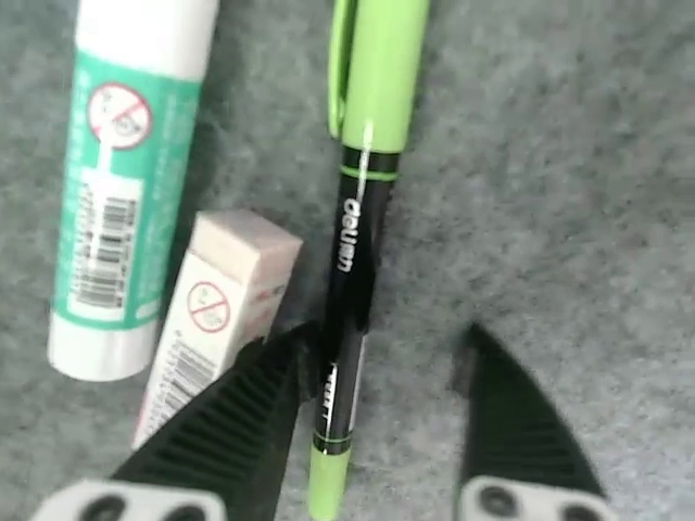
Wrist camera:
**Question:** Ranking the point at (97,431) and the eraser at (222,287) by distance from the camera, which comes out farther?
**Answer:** The point at (97,431) is the more distant one.

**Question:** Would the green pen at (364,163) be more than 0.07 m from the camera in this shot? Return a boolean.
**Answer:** true

